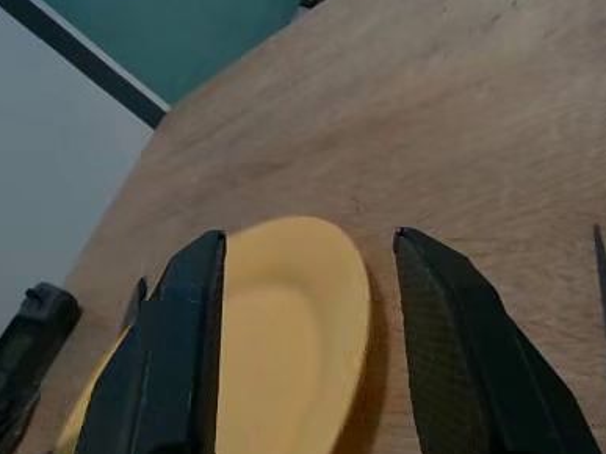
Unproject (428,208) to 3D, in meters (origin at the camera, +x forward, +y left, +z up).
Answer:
(0.287, -0.054, 0.009)

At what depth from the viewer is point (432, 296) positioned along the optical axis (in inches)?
3.66

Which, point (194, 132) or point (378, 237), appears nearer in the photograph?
point (378, 237)

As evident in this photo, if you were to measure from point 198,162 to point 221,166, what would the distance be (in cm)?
6.4

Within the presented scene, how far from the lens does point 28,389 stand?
1.775 feet

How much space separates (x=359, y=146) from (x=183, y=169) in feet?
0.94

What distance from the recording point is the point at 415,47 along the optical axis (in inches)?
15.68

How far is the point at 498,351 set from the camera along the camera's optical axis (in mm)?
80

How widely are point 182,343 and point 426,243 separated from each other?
4.5 cm

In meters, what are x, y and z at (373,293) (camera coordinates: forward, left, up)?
(0.276, -0.029, -0.027)

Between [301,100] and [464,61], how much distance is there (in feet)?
0.55

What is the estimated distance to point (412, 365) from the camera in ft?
0.34

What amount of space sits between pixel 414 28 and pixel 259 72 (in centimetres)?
24.4

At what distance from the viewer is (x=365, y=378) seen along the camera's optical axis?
24.8 cm

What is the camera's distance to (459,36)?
36.7 cm

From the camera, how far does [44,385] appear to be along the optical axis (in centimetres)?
53.9

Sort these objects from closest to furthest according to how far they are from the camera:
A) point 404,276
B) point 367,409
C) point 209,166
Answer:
point 404,276
point 367,409
point 209,166

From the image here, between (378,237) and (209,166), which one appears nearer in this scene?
(378,237)

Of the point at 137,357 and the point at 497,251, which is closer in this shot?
the point at 137,357

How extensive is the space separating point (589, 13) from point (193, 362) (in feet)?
0.95

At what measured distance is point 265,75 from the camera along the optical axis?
0.61 m

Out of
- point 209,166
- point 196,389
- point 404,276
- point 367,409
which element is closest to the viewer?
point 196,389

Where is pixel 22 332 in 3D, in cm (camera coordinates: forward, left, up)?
(57.9, 26.1, -9.8)
